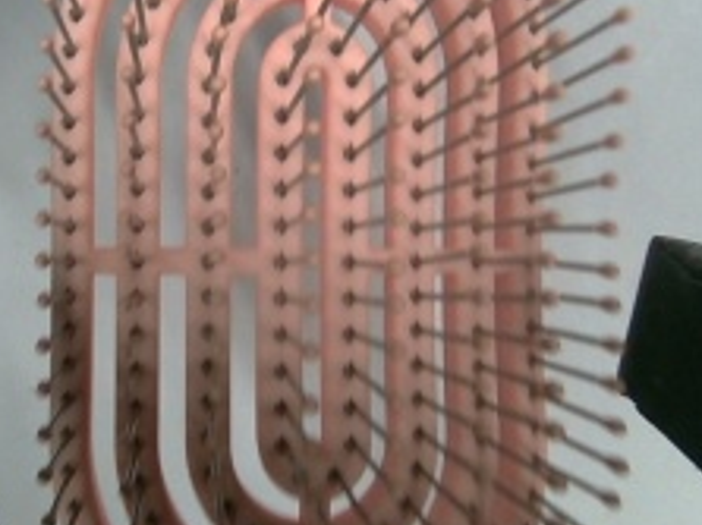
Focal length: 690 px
Q: Less than 80 mm from the camera: is that where pixel (23, 293) is?
A: Nope
Q: Measure how far pixel (659, 95) and pixel (14, 287) are from each other. (Unit: millimeters)
A: About 148 mm
Q: Distance between pixel (593, 275) and pixel (577, 193) please
(Unit: millimeters)
A: About 19 mm
Q: How far away from the viewer does pixel (33, 165) sit in millimeters?
A: About 145 mm
Q: Find out if pixel (577, 193) is farther than 80 mm from the camera
A: Yep
Q: Camera distance of pixel (413, 161) in millimeters?
A: About 117 mm
Q: Tell me the distance from the viewpoint to pixel (14, 287). (Unit: millimeters)
A: About 152 mm
Q: How far back from the lens is pixel (659, 95) in millimeters?
A: About 154 mm
